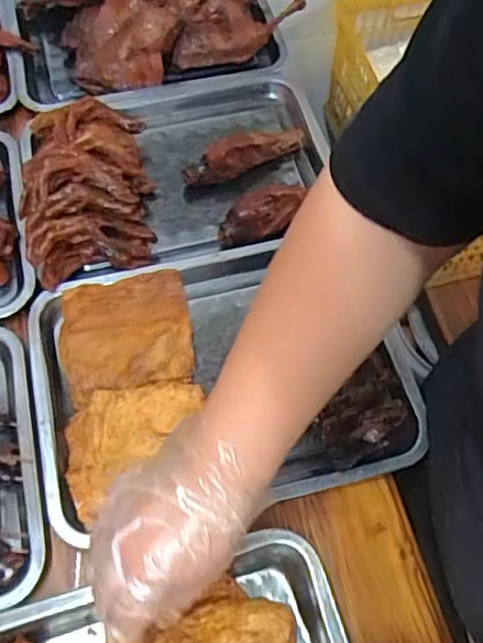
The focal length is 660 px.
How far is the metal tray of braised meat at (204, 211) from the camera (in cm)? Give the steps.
Edges: (145, 175), (326, 142)
Actual size ≈ 21.0 cm
Apparent size = √((326 - 145)² + (175 - 142)²) = 184 px
Depth = focal length · actual size / apparent size = 660 · 21.0 / 184 = 75.3 cm
